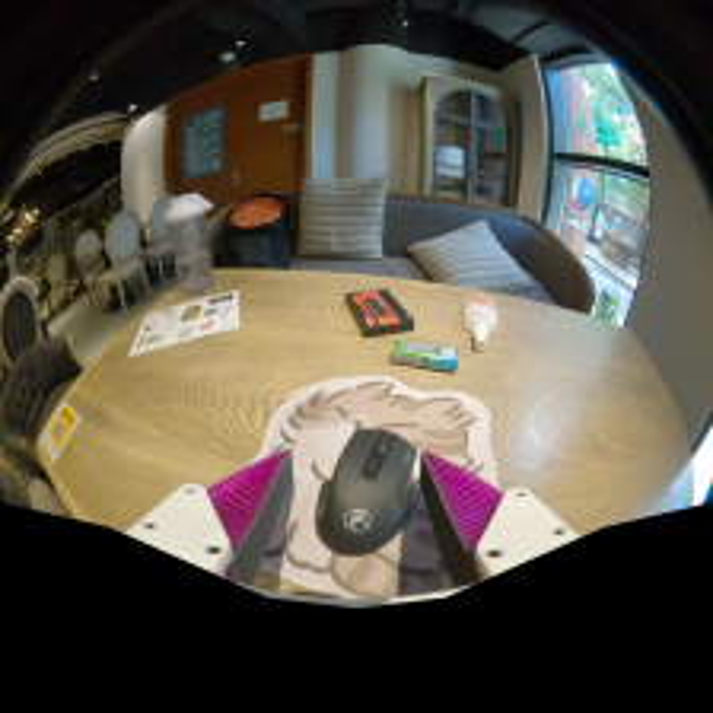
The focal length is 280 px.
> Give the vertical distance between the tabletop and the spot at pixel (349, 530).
1.1 inches
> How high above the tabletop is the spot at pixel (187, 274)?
2.0 inches
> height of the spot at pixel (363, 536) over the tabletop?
1.0 inches
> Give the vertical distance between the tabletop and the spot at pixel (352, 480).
1.5 inches
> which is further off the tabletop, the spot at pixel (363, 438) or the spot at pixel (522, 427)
The spot at pixel (363, 438)
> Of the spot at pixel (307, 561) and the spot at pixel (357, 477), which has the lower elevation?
The spot at pixel (307, 561)
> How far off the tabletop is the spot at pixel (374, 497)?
1.5 inches
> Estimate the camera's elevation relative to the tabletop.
9.0 inches
